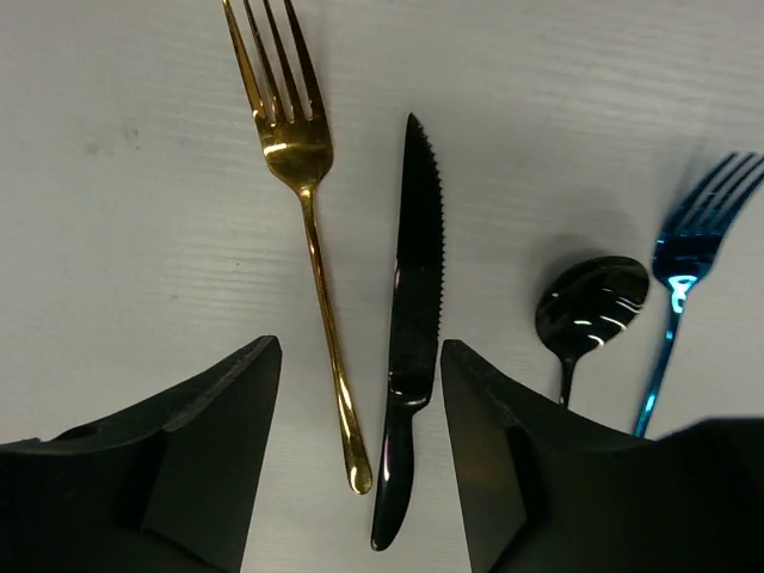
jaw tip to the iridescent blue fork at [694, 232] distance (inches): 5
lens-to-gold fork at [295, 137] distance (inches): 6
L/R offset from the fingertips to the gold fork at [295, 137] (inches; use signs: + is right): -1
camera range to the black spoon at [592, 301] (inches): 6
